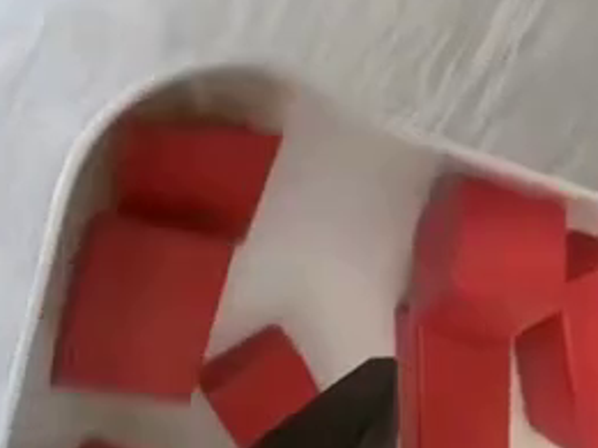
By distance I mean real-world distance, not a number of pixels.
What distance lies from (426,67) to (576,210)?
0.194ft

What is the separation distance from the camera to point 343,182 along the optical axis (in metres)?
0.199

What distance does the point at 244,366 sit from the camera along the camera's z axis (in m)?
0.183

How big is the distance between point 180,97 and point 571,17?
0.115 metres

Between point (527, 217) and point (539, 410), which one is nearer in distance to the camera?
point (527, 217)

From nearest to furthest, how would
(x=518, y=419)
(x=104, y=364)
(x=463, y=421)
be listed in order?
(x=104, y=364), (x=463, y=421), (x=518, y=419)

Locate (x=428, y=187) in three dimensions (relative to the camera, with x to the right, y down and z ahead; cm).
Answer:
(3.7, -1.0, 20.5)

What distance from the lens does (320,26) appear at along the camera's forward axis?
0.626ft

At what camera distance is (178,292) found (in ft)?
0.540

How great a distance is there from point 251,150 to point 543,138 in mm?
97

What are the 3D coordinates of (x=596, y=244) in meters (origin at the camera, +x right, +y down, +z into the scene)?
(0.080, 0.005, 0.190)

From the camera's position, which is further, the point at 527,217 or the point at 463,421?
the point at 463,421

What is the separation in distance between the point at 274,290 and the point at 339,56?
63 mm

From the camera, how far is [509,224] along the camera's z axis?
6.55 inches

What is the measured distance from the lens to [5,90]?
174 millimetres

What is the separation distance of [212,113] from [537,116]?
9.6 centimetres

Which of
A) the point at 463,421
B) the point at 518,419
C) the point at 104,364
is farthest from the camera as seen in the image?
the point at 518,419

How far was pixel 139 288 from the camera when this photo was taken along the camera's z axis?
162mm

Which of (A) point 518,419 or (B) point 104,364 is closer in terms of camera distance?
(B) point 104,364

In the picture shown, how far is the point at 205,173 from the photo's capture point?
0.552 feet

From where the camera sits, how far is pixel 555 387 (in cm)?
19.6

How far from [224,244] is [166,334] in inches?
0.90

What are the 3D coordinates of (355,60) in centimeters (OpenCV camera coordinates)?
(1.5, -4.2, 19.5)
